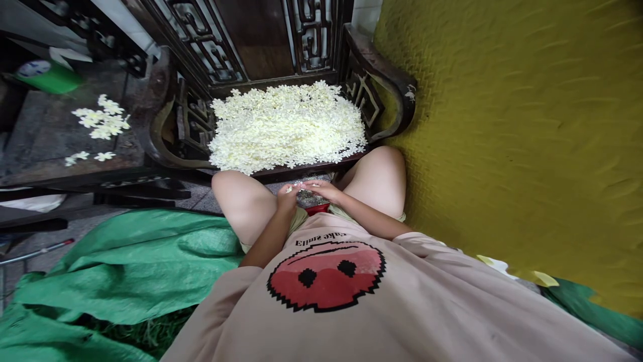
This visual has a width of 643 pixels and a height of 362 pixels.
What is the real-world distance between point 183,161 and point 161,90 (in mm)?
248

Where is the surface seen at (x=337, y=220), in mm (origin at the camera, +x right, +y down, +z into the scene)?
(50, 124, 386)

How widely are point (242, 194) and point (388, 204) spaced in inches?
15.06

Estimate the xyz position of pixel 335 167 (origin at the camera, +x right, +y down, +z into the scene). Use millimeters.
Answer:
(100, -98, 837)

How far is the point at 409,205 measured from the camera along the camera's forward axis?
1.671 feet

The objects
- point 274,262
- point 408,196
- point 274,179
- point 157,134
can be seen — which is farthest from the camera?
point 274,179

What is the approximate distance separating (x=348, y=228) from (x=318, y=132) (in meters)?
0.386

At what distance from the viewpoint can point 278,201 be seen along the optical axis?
419mm

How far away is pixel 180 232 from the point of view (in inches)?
22.84

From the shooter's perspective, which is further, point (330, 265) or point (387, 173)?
point (387, 173)

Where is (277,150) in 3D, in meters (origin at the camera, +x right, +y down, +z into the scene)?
(-0.126, -0.133, 0.513)

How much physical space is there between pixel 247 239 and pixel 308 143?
1.355ft

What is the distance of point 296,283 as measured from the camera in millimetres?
205

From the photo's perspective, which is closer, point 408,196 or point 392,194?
point 392,194

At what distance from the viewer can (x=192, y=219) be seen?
58.3 centimetres

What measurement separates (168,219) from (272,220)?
483 millimetres

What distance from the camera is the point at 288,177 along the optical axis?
0.877 meters

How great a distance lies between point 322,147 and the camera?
0.547 meters

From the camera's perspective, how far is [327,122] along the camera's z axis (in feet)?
1.691

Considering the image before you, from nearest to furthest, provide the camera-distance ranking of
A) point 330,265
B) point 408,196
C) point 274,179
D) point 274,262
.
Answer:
point 330,265, point 274,262, point 408,196, point 274,179

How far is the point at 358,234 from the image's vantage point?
0.343 m

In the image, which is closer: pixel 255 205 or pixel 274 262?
pixel 274 262

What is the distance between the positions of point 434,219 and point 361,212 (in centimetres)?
19.4
